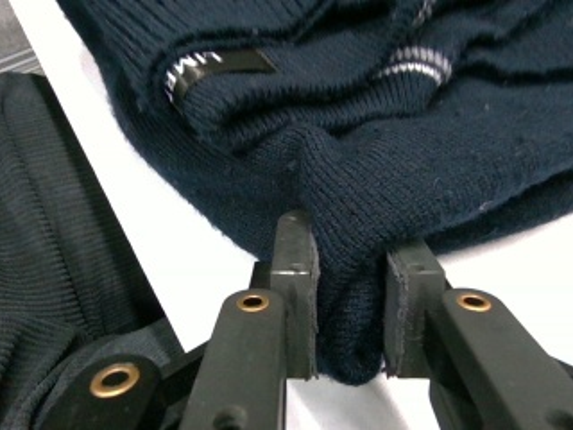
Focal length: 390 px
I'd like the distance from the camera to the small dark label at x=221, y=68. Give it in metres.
0.09 metres
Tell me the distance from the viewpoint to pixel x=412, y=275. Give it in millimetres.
71 millimetres
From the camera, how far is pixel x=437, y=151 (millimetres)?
91 millimetres
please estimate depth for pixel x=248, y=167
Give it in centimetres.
10 centimetres
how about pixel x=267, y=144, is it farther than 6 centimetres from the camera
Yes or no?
yes
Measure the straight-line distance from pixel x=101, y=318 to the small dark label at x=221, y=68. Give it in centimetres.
19 centimetres
